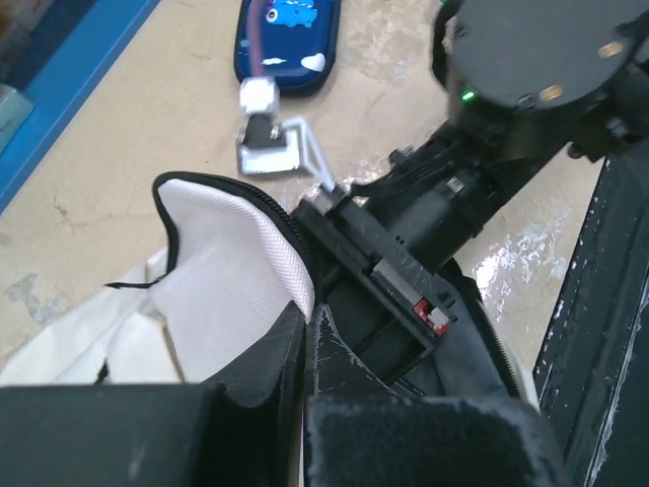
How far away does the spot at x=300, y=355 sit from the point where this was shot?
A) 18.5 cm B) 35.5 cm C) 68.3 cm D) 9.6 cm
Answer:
D) 9.6 cm
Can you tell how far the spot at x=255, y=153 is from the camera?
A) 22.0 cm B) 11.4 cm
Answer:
A) 22.0 cm
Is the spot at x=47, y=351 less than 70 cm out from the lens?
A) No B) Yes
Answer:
B) Yes
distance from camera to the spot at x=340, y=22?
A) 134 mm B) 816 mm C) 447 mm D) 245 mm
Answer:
C) 447 mm
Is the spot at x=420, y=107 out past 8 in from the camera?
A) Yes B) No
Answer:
A) Yes
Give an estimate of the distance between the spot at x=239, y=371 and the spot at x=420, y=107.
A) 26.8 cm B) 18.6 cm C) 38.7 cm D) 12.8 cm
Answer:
C) 38.7 cm
